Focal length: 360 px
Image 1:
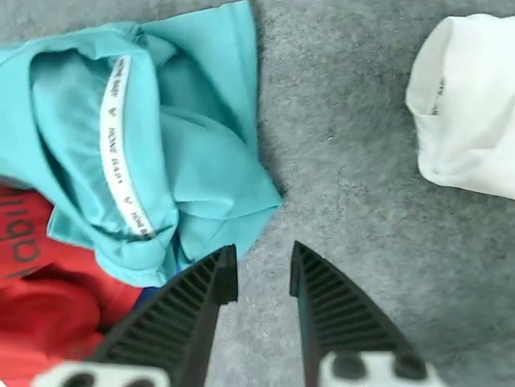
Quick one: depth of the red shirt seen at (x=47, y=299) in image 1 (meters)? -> 0.211 m
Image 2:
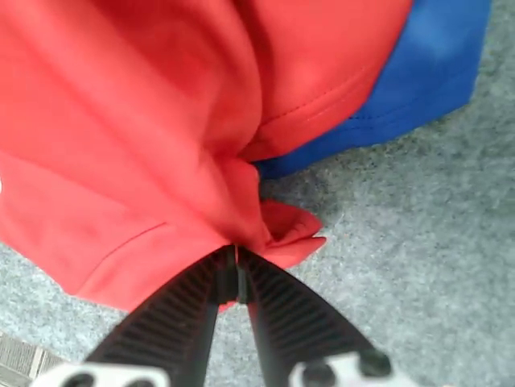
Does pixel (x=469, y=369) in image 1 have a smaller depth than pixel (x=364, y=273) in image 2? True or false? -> false
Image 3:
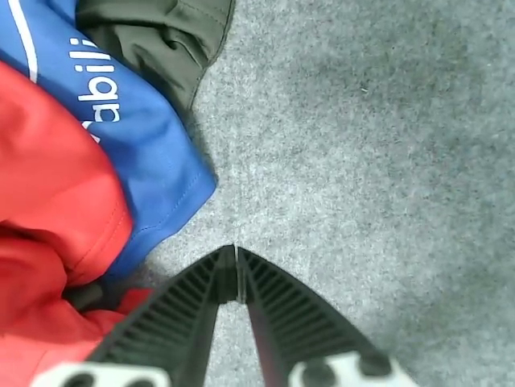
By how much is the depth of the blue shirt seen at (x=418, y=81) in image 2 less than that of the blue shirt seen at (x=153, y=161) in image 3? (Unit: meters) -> 0.066 m
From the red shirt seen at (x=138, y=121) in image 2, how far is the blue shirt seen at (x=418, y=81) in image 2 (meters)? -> 0.108 m
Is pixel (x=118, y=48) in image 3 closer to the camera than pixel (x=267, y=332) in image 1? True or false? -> true
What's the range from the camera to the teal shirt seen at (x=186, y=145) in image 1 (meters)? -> 0.195 m
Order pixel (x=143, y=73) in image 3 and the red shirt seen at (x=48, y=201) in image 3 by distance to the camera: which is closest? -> the red shirt seen at (x=48, y=201) in image 3
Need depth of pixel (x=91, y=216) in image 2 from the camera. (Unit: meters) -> 0.161 m
